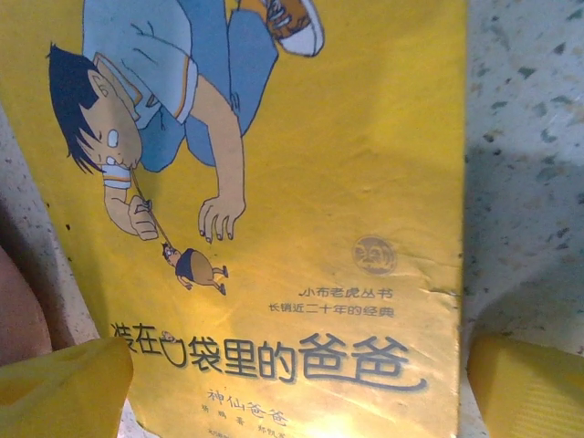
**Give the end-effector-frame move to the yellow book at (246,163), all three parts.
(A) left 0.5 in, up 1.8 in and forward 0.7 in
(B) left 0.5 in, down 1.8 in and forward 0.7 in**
(A) left 0.5 in, up 1.8 in and forward 0.7 in

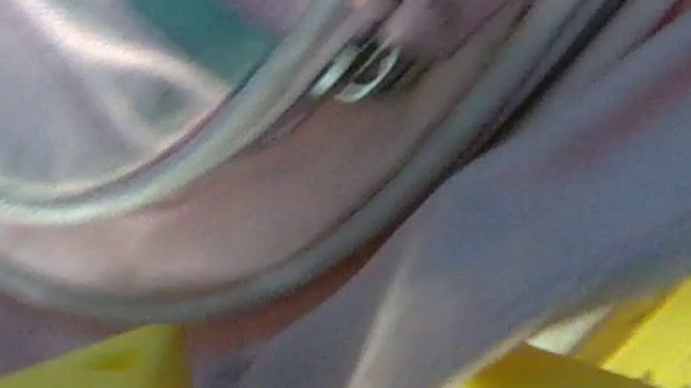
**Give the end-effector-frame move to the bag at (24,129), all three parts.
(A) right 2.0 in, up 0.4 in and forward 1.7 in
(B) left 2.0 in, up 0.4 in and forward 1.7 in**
(B) left 2.0 in, up 0.4 in and forward 1.7 in

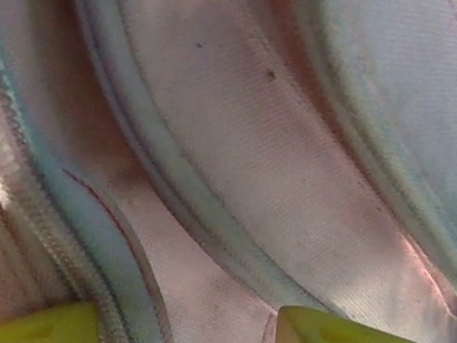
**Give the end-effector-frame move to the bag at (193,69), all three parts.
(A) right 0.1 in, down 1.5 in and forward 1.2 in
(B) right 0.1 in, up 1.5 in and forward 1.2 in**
(B) right 0.1 in, up 1.5 in and forward 1.2 in

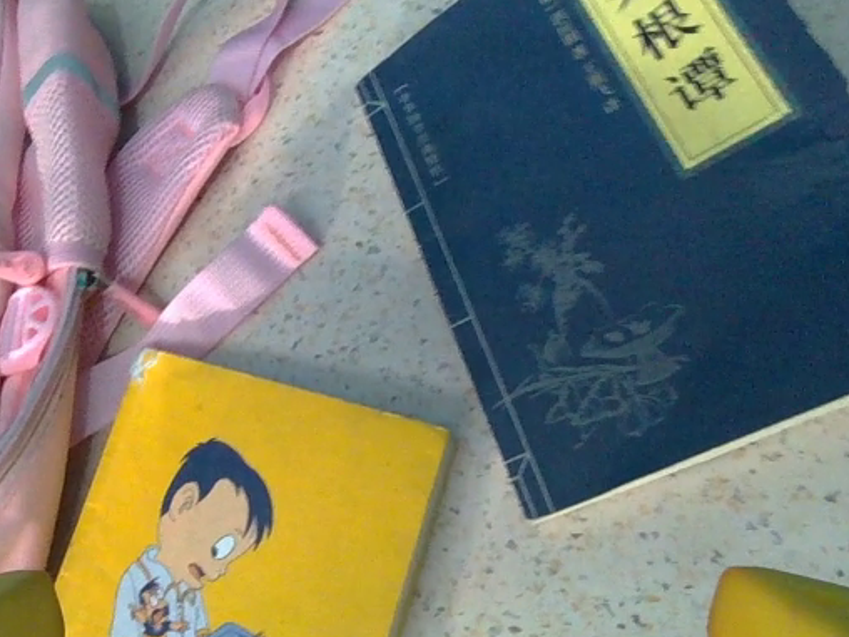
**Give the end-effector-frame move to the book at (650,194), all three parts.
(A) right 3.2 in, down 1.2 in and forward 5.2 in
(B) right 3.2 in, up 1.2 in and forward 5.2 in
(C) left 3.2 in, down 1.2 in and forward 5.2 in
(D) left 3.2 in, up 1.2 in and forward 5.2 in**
(B) right 3.2 in, up 1.2 in and forward 5.2 in

